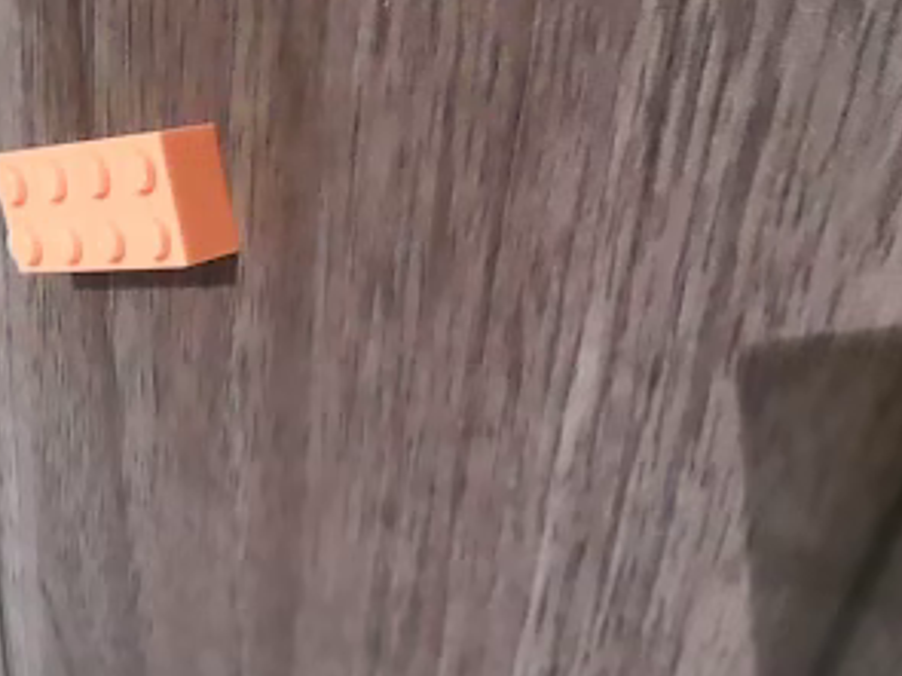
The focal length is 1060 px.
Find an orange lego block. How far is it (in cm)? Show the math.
Position in the image: (136, 200)
Edges: (104, 138), (122, 268)
Apparent size = √((122 − 104)² + (268 − 138)²) = 131 px
Actual size ≈ 1.7 cm
Depth = focal length × actual size / apparent size = 1060 × 1.7 / 131 = 13.8 cm
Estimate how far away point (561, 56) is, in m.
0.11
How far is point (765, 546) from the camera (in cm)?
11.5
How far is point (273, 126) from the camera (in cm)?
13.5
